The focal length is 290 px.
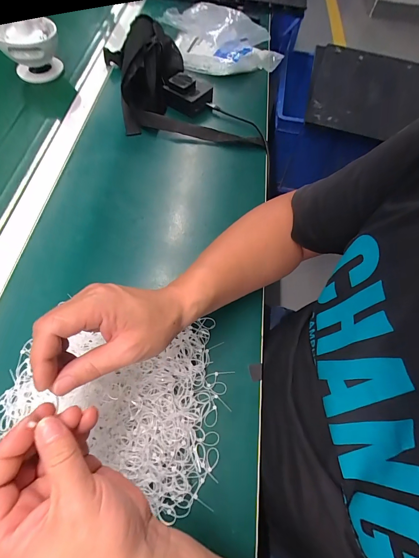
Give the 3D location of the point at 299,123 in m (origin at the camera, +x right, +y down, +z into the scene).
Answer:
(0.262, -0.452, 0.834)

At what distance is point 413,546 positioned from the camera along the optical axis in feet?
0.571

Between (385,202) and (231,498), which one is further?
(231,498)

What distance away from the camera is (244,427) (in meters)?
0.328

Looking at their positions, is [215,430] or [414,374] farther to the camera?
[215,430]

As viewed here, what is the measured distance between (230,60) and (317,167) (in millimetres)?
503

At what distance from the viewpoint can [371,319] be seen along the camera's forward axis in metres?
0.221

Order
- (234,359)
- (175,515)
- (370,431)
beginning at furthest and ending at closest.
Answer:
1. (234,359)
2. (175,515)
3. (370,431)

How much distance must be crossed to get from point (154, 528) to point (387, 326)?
228 millimetres

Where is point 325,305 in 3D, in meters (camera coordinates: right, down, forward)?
(0.115, 0.027, 0.285)

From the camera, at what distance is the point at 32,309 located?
0.374 meters

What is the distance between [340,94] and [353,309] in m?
0.936

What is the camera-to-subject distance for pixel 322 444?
10.36 inches

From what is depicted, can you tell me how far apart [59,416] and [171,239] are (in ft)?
0.909

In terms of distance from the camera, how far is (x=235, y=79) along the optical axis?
64.3cm

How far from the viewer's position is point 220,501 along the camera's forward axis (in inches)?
11.49

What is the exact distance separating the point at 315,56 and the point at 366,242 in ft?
3.312

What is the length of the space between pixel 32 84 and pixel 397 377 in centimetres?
79.3

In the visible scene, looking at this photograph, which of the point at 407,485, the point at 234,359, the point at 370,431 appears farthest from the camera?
the point at 234,359

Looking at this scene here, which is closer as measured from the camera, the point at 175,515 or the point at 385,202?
the point at 385,202

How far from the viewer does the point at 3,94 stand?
0.553m

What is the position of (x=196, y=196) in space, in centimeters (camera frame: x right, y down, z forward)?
(-2.2, -13.7, 48.0)

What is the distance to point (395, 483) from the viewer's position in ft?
0.626
